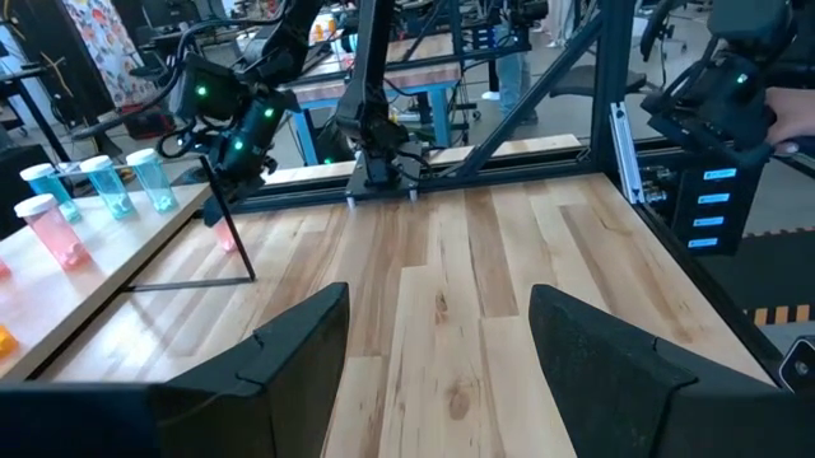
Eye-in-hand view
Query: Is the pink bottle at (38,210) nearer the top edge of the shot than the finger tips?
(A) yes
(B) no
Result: (A)
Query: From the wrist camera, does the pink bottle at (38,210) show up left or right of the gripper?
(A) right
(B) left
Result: (B)
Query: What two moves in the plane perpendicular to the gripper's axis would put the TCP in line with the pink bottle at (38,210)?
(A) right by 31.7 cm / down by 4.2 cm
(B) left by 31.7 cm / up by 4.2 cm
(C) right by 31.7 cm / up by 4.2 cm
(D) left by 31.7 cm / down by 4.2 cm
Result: (D)
